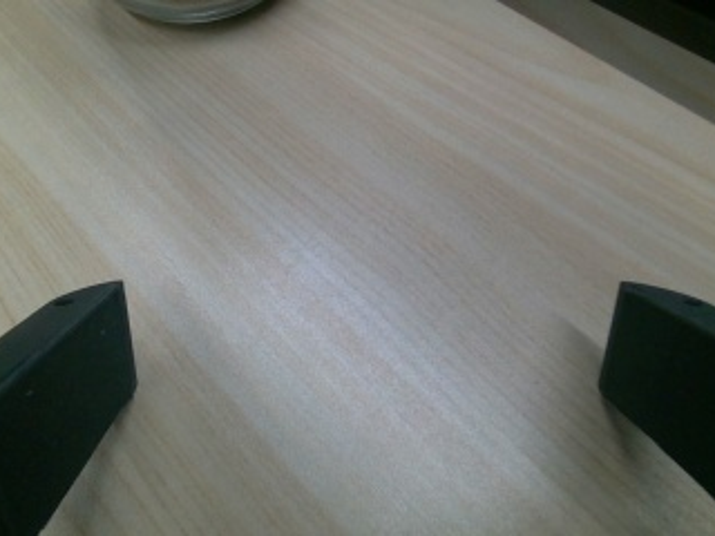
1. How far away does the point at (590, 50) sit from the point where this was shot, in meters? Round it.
0.21 m
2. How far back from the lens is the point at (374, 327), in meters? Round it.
0.14 m
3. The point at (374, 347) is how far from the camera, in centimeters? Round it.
14 cm
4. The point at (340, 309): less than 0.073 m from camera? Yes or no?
no
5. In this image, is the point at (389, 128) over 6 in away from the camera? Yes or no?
yes
